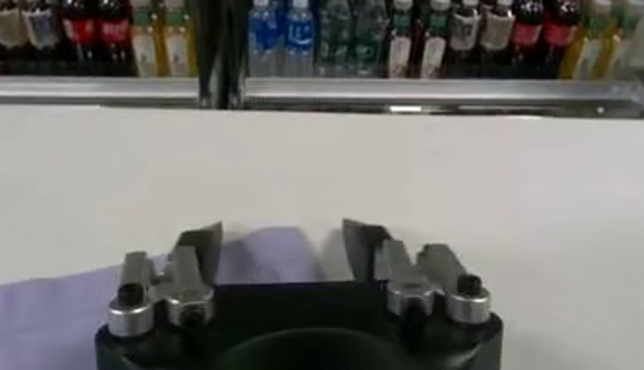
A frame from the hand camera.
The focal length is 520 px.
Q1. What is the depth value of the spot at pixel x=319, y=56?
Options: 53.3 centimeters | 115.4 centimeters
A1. 115.4 centimeters

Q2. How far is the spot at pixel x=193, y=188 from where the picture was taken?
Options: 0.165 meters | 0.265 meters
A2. 0.265 meters

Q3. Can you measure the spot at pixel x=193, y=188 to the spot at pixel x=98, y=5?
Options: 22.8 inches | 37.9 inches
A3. 37.9 inches

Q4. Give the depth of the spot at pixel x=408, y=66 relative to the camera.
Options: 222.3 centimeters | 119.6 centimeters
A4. 119.6 centimeters

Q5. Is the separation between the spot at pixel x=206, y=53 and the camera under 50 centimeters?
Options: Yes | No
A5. No

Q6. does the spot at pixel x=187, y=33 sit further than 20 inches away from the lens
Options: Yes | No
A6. Yes

